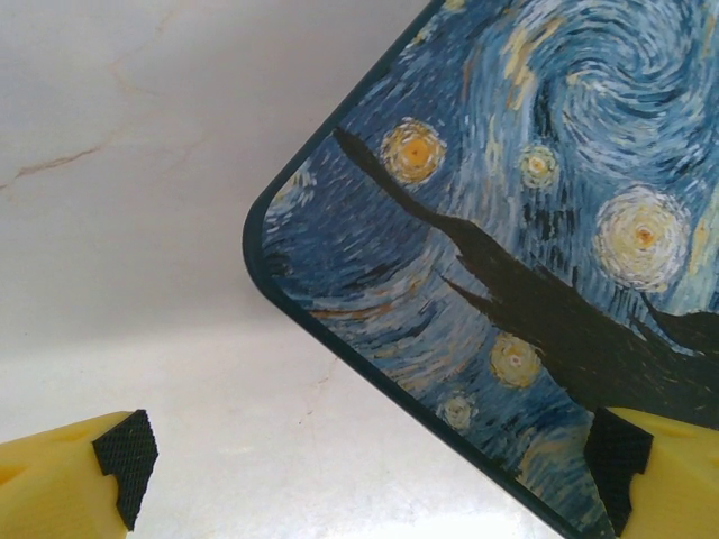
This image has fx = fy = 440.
Prompt: Would you need to slide right to line up with the starry-night painting at (575,263)?
[A] Yes
[B] No
Response: A

Prompt: The starry-night painting at (575,263): still ahead of the fingertips after they advance 3.8 cm in the direction they face?
[A] Yes
[B] No
Response: B

